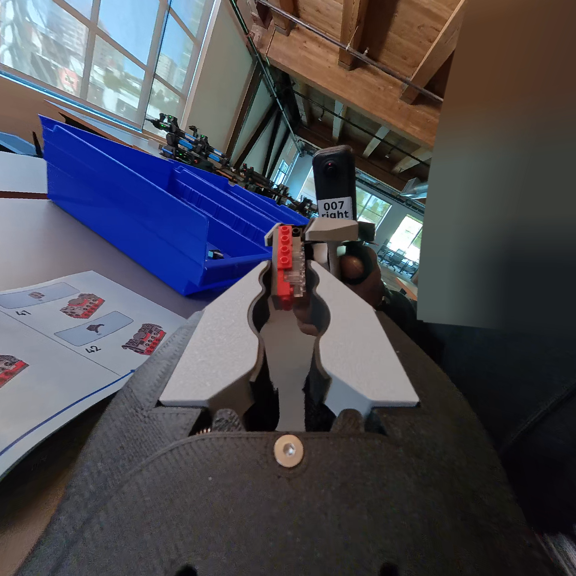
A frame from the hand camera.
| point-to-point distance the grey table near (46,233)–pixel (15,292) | 0.124 m |
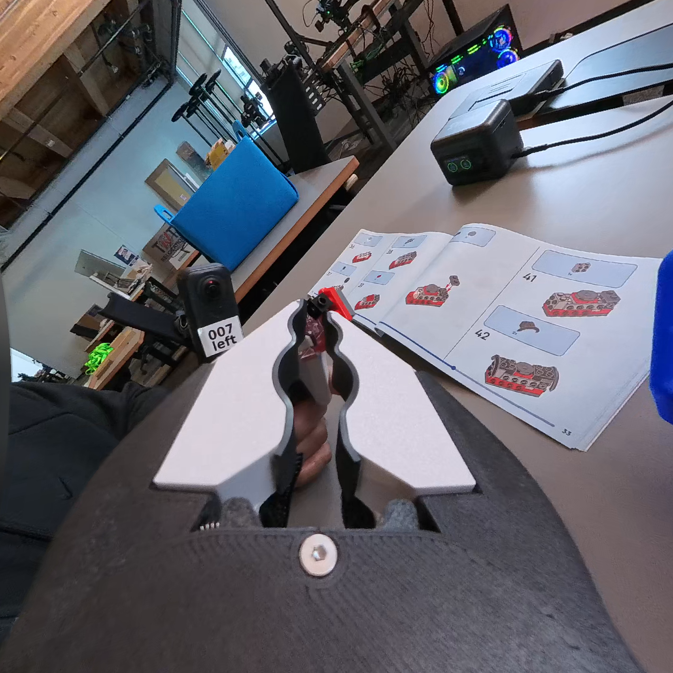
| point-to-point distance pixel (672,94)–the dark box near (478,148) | 0.140 m |
